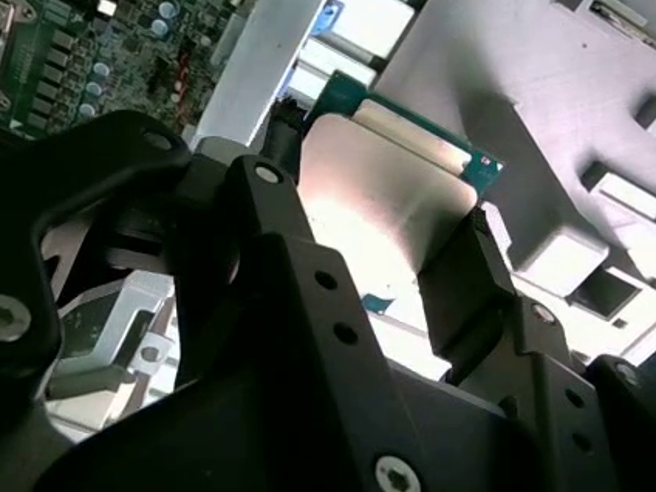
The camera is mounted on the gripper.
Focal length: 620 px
> I want to know how far the cpu near column 375, row 195 is from the camera. [mm]
That's 152 mm.
> Looking at this photo, what's the depth of the spot at pixel column 454, row 217? [mm]
It's 153 mm away.
> Measured from the camera, is the spot at pixel column 276, row 198 farther than the spot at pixel column 31, row 355?
Yes
> Where along the depth axis is the spot at pixel column 324, row 127, counting from the camera? [mm]
151 mm from the camera.
> Which is closer: the spot at pixel column 528, row 355, the spot at pixel column 475, row 466?
Looks like the spot at pixel column 475, row 466.
